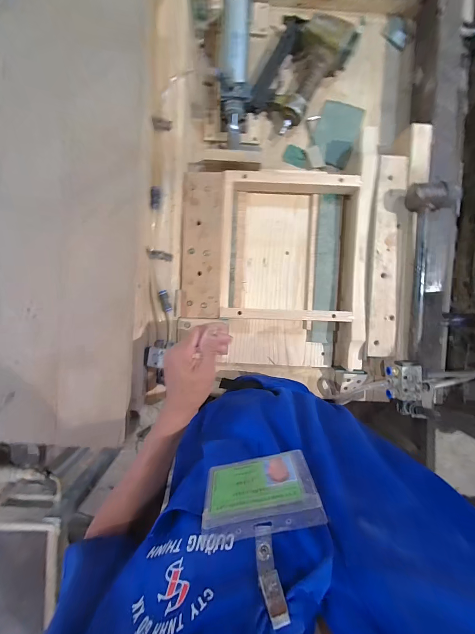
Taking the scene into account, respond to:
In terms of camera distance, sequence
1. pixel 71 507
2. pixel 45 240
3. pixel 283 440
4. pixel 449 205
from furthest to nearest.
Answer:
pixel 71 507
pixel 449 205
pixel 45 240
pixel 283 440

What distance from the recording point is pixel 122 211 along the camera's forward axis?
447 mm

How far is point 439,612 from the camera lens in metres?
0.17

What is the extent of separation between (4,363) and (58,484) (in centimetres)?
62.8

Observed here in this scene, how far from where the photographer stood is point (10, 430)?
45.0 centimetres

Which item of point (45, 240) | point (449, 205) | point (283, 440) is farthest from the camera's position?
point (449, 205)

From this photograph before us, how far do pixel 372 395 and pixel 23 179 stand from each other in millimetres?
807

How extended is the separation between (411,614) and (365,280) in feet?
1.57

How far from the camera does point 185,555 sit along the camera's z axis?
0.698 ft

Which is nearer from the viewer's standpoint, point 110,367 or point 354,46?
point 110,367

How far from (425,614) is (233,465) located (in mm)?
172

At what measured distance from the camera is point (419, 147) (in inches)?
20.31

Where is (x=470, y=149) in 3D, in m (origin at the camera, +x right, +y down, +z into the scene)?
(0.535, -0.385, 0.605)

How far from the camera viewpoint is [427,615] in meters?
0.16

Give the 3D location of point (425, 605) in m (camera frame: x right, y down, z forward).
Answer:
(0.120, 0.184, 0.168)

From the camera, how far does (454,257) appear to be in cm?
60.3

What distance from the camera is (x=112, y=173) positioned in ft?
1.43

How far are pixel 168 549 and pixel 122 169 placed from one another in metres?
0.50

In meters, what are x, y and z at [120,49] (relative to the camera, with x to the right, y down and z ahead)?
(-0.182, -0.416, 0.409)

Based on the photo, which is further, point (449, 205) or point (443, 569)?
point (449, 205)

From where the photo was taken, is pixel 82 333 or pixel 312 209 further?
pixel 312 209

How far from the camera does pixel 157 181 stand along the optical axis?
492 mm

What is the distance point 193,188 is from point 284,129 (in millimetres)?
242
